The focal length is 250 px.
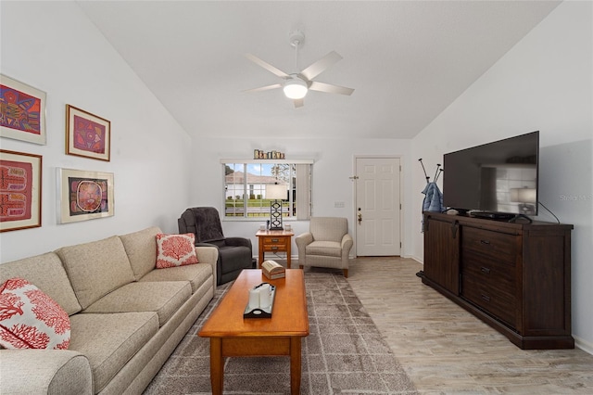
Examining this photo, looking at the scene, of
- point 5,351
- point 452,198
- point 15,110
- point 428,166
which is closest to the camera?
point 5,351

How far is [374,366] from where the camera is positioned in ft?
6.13

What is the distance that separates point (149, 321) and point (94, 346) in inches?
13.4

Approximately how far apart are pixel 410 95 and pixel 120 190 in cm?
392

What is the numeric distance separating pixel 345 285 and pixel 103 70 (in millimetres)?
3771

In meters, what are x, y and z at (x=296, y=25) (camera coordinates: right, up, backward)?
(0.00, 1.66, -2.45)

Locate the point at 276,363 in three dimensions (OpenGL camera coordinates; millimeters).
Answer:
(-150, -1243, -1911)

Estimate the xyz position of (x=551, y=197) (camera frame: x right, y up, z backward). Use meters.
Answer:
(2.38, 0.00, -2.37)

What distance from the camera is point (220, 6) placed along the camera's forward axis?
2289 mm

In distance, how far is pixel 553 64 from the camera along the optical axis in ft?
7.64

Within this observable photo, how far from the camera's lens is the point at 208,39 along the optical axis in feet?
8.59

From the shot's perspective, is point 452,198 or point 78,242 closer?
point 78,242

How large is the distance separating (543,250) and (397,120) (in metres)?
2.79

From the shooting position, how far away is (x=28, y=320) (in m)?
1.25

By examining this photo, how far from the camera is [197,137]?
4879mm

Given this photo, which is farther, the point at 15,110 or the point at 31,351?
the point at 15,110

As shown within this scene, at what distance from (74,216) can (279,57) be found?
2.53 meters

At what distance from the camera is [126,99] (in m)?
2.93

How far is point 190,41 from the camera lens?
2639 millimetres

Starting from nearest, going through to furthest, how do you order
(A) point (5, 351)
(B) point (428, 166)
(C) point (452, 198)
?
(A) point (5, 351), (C) point (452, 198), (B) point (428, 166)

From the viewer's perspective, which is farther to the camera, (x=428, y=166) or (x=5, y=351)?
(x=428, y=166)

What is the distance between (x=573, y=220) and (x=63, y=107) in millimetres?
4440

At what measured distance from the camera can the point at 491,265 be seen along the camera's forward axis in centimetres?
246
